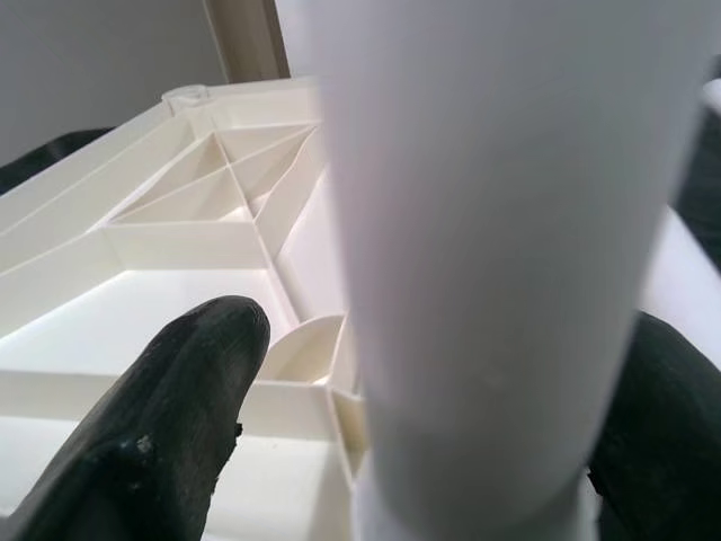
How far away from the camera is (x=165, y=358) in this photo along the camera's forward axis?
0.069 metres

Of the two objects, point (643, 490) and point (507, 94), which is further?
point (643, 490)

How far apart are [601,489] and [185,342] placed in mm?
67

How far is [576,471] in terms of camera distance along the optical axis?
2.62 inches

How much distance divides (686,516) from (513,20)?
2.62 inches

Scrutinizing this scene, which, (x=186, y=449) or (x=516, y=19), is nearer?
(x=516, y=19)

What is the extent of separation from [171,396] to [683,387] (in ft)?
0.225

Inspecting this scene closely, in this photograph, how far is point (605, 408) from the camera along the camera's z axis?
2.61 inches

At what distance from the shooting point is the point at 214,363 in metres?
0.072

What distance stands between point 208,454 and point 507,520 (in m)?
0.046

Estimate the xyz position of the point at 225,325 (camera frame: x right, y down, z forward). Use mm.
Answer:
(-24, 11, 82)

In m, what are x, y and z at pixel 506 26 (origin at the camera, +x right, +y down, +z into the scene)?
(0.013, -0.022, 0.042)

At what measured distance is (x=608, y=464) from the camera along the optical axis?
0.216 feet

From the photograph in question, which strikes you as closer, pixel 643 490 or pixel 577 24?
pixel 577 24

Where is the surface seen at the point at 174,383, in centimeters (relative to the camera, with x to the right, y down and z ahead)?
(-2.7, 1.7, 6.5)

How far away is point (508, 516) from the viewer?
6.8 cm

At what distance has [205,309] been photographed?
0.089 m

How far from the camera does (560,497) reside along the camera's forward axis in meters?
0.068

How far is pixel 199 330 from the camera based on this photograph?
76 millimetres
